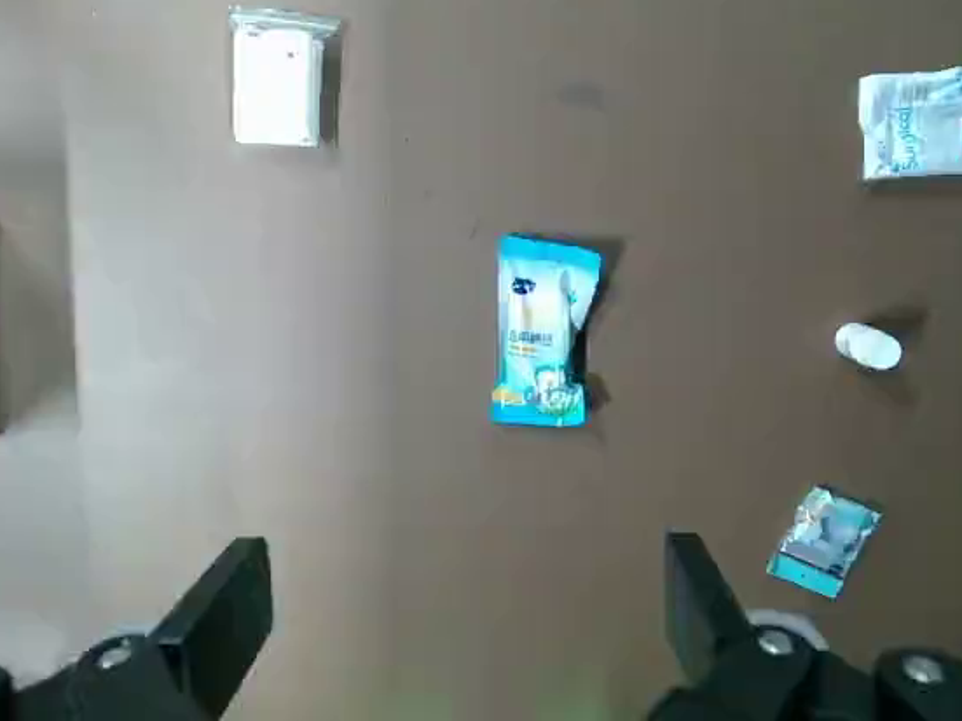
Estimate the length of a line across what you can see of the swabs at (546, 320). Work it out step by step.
Physical size ≈ 17.1 cm
Endpoints: (540, 425), (551, 241)
Size in the image = √((551 − 540)² + (425 − 241)²) = 184 px
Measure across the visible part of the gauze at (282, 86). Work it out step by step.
Physical size ≈ 11.7 cm
Endpoints: (280, 143), (285, 11)
Size in the image = √((285 − 280)² + (143 − 11)²) = 132 px
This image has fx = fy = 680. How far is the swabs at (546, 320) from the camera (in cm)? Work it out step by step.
Depth = focal length × physical size / size in the image = 680 × 17.1 / 184 = 63.2 cm
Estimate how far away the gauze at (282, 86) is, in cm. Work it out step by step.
Depth = focal length × physical size / size in the image = 680 × 11.7 / 132 = 60.3 cm
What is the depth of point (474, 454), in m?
0.653
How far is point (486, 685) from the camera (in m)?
0.690
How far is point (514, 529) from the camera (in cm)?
66.3
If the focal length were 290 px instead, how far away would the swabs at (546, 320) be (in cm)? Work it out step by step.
Depth = focal length × physical size / size in the image = 290 × 17.1 / 184 = 27.0 cm
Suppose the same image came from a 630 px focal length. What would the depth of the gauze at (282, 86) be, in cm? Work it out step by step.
Depth = focal length × physical size / size in the image = 630 × 11.7 / 132 = 55.8 cm
